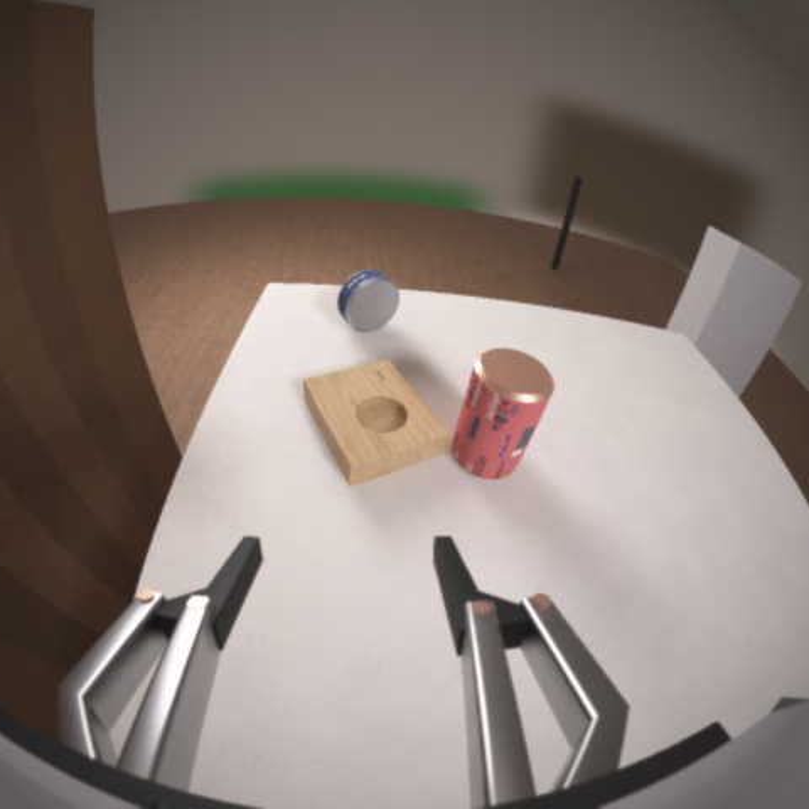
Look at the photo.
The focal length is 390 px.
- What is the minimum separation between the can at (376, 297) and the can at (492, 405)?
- 21cm
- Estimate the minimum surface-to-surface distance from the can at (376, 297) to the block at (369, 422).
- 10cm
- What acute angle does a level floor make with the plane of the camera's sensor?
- 48 deg
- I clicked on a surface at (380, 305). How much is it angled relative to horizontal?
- 90 deg
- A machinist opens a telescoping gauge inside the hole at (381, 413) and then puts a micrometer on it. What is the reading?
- 5cm
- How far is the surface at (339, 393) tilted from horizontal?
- 0 deg
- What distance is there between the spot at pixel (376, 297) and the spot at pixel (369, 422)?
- 20cm
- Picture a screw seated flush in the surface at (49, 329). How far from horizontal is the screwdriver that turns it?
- 0 deg
